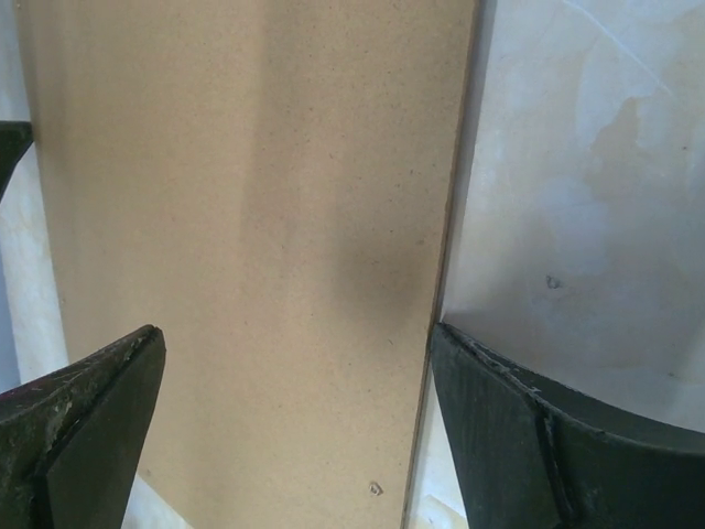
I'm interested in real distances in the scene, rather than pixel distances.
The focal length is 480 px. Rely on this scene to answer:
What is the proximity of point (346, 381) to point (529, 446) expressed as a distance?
0.101 meters

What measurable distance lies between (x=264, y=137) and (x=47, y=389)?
119 mm

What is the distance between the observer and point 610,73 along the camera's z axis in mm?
110

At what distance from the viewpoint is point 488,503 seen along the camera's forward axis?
0.349 ft

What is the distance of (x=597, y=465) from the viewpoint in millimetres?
68

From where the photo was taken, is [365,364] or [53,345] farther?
[53,345]

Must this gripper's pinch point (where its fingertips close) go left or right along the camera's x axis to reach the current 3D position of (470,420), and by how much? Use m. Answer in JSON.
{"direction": "right", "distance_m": 0.046}

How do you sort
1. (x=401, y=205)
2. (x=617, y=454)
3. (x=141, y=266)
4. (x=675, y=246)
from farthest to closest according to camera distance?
(x=141, y=266), (x=401, y=205), (x=675, y=246), (x=617, y=454)

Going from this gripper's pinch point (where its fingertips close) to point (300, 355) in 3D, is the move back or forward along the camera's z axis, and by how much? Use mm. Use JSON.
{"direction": "forward", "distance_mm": 46}

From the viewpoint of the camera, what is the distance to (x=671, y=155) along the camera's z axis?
0.107 metres

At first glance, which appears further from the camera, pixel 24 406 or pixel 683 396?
pixel 683 396

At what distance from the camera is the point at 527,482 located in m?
0.089

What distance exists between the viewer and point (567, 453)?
76mm

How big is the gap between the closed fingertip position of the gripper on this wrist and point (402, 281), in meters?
0.038

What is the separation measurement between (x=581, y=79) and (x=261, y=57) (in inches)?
4.19

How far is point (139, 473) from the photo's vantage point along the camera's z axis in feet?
1.094

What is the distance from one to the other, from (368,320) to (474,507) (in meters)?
0.070

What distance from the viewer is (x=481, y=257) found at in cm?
13.8

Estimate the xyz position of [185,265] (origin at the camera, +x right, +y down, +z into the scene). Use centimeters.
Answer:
(-8.3, 0.0, 23.1)

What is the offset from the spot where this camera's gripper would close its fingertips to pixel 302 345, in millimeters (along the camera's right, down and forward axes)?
(-3, 11, 44)

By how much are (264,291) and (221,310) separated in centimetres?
3.5

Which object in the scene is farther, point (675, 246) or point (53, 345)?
point (53, 345)

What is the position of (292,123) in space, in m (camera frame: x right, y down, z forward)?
(-0.022, -0.050, 0.168)

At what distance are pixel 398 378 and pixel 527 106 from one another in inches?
3.71

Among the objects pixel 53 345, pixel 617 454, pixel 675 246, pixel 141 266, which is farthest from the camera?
pixel 53 345

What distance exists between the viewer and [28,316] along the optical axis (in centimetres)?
41.6

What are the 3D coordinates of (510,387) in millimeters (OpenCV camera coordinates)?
(31, 24, 97)
